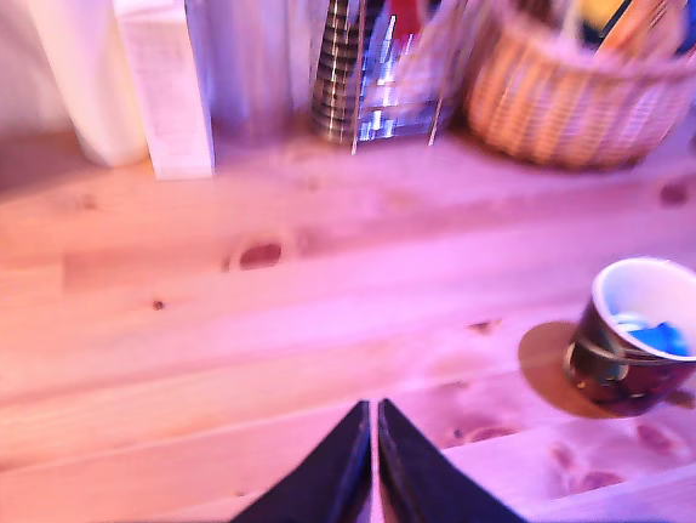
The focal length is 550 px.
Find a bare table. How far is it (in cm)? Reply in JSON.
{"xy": [201, 352], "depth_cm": 39.8}
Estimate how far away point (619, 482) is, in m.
0.351
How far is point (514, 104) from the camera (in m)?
0.509
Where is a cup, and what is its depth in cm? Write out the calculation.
Position in the image: (609, 364)
Opposite edges: (626, 400), (678, 264)
Span in the image = √((678 − 626)² + (400 − 264)²) = 146 px
True span ≈ 9.7 cm
Depth = focal length × true span / span in the image = 550 × 9.7 / 146 = 36.5 cm
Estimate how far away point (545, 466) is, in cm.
35.5
